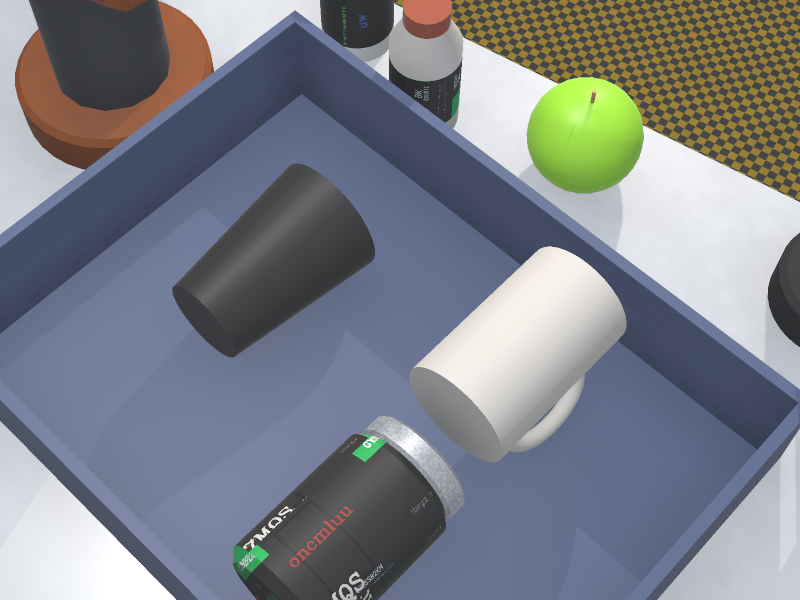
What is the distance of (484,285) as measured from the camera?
2.662 ft

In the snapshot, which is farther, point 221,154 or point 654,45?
point 654,45

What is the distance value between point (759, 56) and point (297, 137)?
1070 mm

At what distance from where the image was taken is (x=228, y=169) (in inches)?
33.63

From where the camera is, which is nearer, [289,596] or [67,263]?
[289,596]

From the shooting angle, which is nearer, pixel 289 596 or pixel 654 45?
pixel 289 596

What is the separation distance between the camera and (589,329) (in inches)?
27.44

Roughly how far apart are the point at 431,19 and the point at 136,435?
305 mm

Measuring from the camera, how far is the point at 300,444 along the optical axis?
75.7 cm

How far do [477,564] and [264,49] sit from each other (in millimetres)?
344

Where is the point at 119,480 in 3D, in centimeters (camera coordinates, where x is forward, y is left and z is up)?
(74.5, 16.1, -10.4)

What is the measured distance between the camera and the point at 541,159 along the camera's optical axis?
817mm

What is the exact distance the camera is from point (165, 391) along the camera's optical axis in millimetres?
774

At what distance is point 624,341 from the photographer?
78.7cm

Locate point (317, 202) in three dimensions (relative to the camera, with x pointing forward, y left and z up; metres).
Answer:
(0.752, 0.048, 0.057)

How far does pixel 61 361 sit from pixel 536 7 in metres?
1.174

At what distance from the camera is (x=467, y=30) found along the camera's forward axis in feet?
5.825
